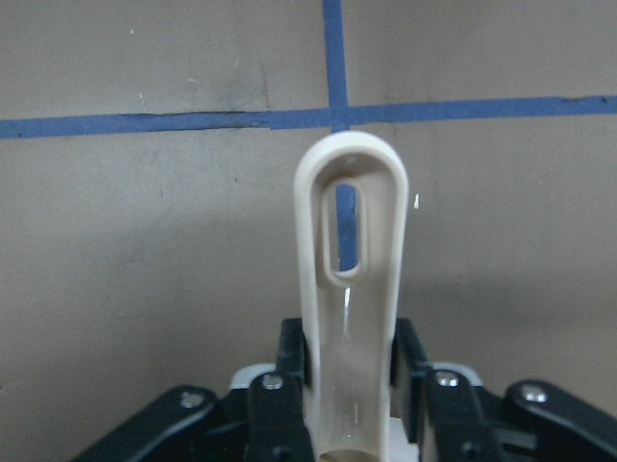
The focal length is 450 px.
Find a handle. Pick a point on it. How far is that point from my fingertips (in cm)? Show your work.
Where the fingertips would meet: at (348, 338), depth ≈ 15.9 cm
Handle: at (348, 305), depth ≈ 15.2 cm
Forward = object depth - fingertip depth = 15.2 - 15.9 = -0.7 cm
Right of the fingertips ≈ -0.1 cm
Down from the fingertips ≈ -1.3 cm
Distance = √(forward² + right² + down²) = √((-0.7)² + (-0.1)² + (-1.3)²) = 1.5 cm
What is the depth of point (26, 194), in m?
0.24
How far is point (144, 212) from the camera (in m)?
0.24
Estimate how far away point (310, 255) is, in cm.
13.2
